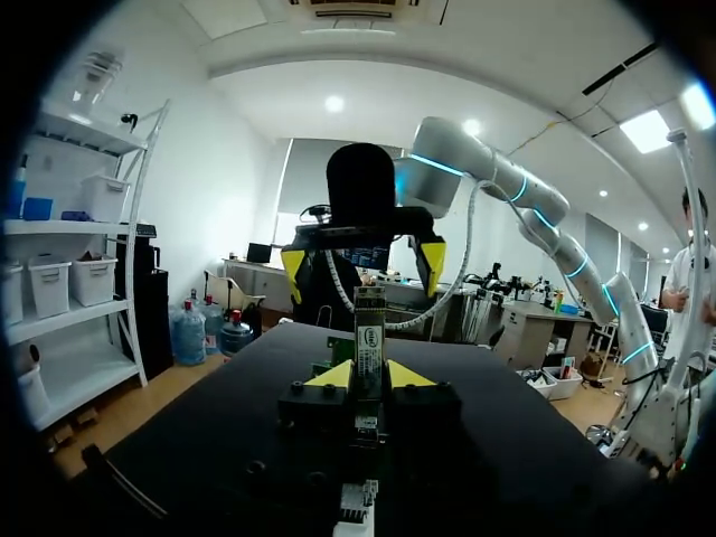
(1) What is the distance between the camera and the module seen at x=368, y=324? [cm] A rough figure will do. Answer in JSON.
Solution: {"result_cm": 11}
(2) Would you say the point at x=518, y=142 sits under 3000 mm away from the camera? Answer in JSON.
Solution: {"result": true}
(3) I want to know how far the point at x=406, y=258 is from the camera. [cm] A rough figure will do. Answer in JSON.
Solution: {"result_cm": 307}
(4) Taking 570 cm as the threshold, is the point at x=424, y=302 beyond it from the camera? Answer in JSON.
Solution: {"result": false}
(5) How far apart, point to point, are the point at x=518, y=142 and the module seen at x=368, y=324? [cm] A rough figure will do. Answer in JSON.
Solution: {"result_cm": 289}
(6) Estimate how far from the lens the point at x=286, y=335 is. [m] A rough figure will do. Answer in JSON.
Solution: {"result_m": 0.61}
